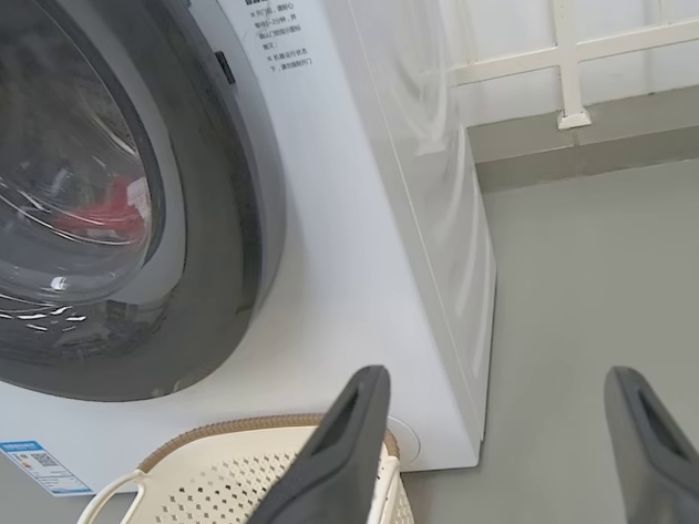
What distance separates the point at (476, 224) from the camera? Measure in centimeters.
81.9cm

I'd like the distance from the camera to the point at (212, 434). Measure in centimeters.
63.9cm

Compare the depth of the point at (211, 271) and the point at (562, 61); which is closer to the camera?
the point at (211, 271)

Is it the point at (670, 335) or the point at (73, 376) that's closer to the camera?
the point at (73, 376)

